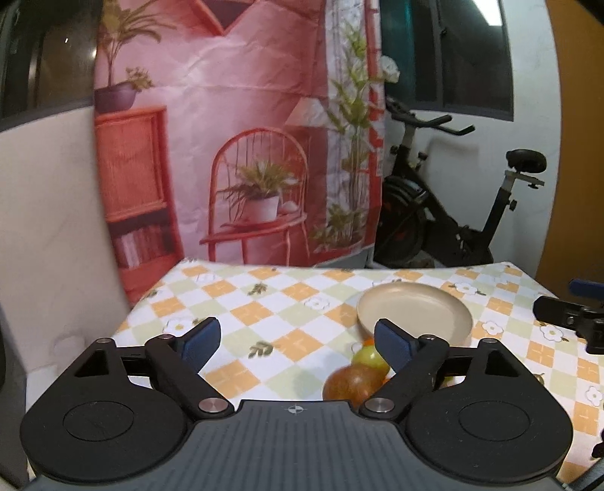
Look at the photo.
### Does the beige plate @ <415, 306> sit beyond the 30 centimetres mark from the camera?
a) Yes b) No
a

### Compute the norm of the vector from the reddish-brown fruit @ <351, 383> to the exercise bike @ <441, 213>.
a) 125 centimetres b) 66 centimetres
a

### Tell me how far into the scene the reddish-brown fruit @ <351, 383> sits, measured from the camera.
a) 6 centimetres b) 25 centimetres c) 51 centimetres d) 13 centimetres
b

